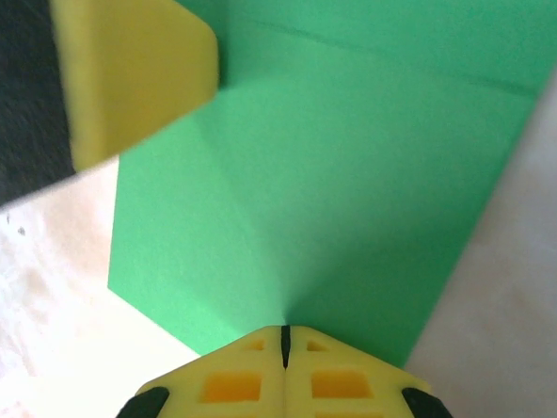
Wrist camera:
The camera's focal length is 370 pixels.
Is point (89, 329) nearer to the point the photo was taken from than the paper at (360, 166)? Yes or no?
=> no
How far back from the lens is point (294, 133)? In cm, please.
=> 8 centimeters
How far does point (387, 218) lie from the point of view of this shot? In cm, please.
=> 8 centimeters
